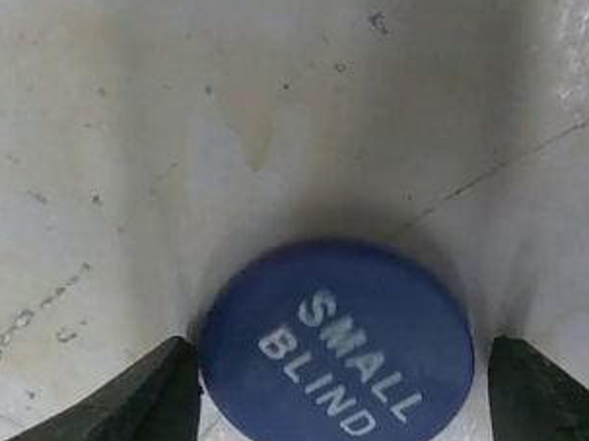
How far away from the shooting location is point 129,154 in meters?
0.136

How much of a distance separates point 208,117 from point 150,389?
42mm

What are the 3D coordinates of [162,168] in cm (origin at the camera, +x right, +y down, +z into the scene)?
(-2.1, -0.8, 13.7)

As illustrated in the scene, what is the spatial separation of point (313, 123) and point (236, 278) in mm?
29

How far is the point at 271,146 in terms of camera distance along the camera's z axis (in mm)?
133

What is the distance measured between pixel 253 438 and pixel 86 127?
0.062 m

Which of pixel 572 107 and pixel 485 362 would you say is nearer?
pixel 572 107

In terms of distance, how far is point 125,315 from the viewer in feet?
0.493

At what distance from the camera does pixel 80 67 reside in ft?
0.427

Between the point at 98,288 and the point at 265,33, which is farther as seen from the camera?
the point at 98,288

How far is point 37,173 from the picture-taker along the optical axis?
0.139 meters

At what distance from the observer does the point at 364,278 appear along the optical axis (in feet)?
0.446

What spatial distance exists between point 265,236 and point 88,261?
0.031 meters

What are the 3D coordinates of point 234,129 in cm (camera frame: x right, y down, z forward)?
(-0.9, -1.4, 13.2)

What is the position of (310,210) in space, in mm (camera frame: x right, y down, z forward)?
(3, -2, 138)

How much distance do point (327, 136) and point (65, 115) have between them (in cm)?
4.1

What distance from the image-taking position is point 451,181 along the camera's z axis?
5.25 inches

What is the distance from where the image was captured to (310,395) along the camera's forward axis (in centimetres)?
14.6

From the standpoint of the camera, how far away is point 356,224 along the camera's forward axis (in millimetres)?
138

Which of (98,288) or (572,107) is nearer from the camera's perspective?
(572,107)

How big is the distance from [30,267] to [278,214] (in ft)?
0.145
